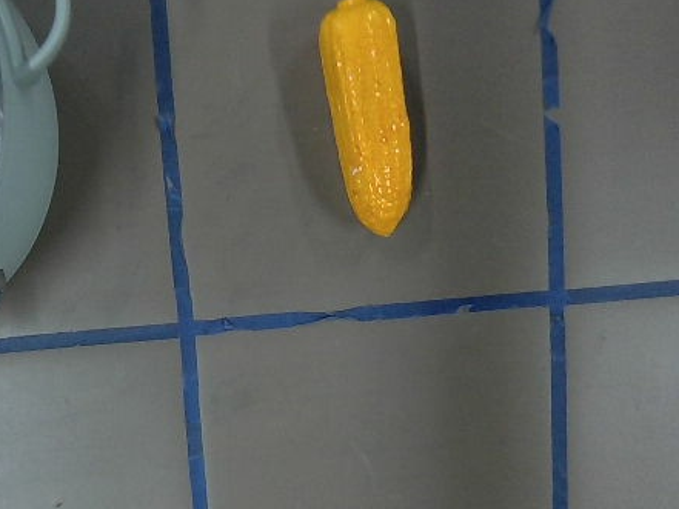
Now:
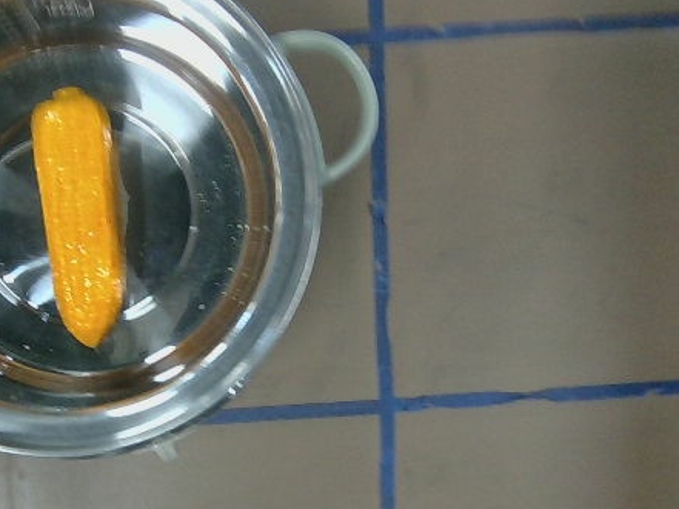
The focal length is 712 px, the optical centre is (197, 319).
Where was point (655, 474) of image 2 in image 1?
[470, 393]
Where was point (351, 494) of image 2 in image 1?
[155, 421]
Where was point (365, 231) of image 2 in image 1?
[154, 148]
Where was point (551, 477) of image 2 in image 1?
[362, 399]
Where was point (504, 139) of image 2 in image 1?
[293, 45]
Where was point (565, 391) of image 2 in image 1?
[371, 309]
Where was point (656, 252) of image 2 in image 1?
[461, 161]
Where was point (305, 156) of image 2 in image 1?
out of view
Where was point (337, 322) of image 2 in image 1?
[131, 243]
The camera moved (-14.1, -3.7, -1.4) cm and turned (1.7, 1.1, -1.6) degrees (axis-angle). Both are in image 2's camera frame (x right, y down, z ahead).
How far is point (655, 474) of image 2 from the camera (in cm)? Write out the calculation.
Match in image 1: (470, 393)
Lens distortion: small
Without the rotation = (470, 393) rotated by (-1.7, -1.1, 1.6) degrees = (453, 421)
Disparity in x = 453 - 655 = -202 px
Pixels from centre = 453 - 197 = 256 px
Depth = (focal length * move right - pixels from centre * move ahead) / disparity = (712 * (-14.1) - 256 * (-1.4)) / (-202) = (-10039.2 - (-358.4)) / (-202) = -9680.8 / (-202) = 47.9 cm
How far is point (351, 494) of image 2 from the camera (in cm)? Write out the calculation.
Match in image 1: (155, 421)
Lens distortion: small
Without the rotation = (155, 421) rotated by (-1.7, -1.1, 1.6) degrees = (138, 441)
Disparity in x = 138 - 351 = -213 px
Pixels from centre = 138 - 197 = -59 px
Depth = (focal length * move right - pixels from centre * move ahead) / disparity = (712 * (-14.1) - (-59) * (-1.4)) / (-213) = (-10039.2 - 82.6) / (-213) = -10121.8 / (-213) = 47.5 cm
